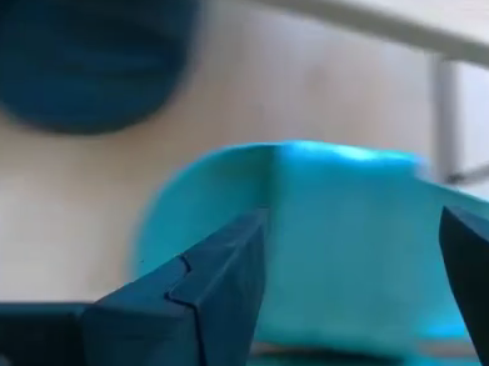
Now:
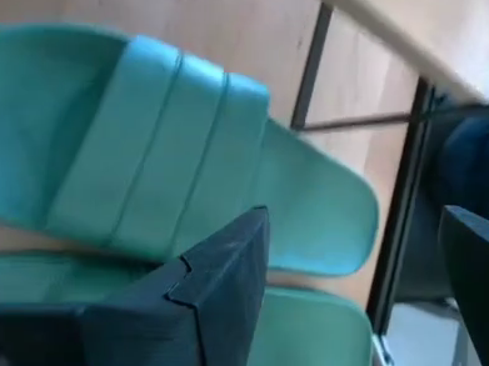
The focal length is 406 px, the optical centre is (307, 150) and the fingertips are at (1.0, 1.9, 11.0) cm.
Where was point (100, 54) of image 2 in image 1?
[259, 165]
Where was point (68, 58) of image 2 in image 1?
[237, 175]
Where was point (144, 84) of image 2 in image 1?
[304, 181]
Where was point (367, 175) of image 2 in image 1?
out of view
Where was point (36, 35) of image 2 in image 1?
[210, 163]
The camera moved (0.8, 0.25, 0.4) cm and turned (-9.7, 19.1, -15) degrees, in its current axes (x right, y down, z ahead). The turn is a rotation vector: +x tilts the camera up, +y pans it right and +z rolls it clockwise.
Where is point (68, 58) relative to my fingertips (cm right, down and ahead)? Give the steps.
Match in image 1: (237, 175)
Lens distortion: small, but the point shifts too little to triangulate reliably
Depth by eye ~ 17.7 cm
Right of the camera ~ -10.6 cm
Down from the camera ~ -4.1 cm
From the fingertips = (right, down, depth) - fingertips = (-10.6, -4.1, 17.7) - (1.0, 1.9, 11.0) = (-11.6, -6.0, 6.7) cm
If I closed now, would that point be between the fingertips? no
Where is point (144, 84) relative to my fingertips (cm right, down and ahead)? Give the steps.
Match in image 1: (304, 181)
Lens distortion: small
Without the rotation = (304, 181) rotated by (9.7, -19.1, 15) degrees = (165, 91)
Disparity in x = 165 - 144 = 21 px
Pixels from centre = 165 - 307 = -142 px
Depth = (focal length * move right - pixels from centre * move ahead) / disparity = (406 * 0.8 - (-142) * 0.4) / 21 = (324.8 - (-56.8)) / 21 = 381.6 / 21 = 18.2 cm
Right of the camera = (x - centre x) * depth / focal length = (144 - 307) * 18.2 / 406 = -7.3 cm
Down from the camera = (y - centre y) * depth / focal length = (84 - 150) * 18.2 / 406 = -3.0 cm
From the fingertips = (right, down, depth) - fingertips = (-7.3, -3.0, 18.2) - (1.0, 1.9, 11.0) = (-8.3, -4.9, 7.2) cm
If I closed now, would that point be between the fingertips? no
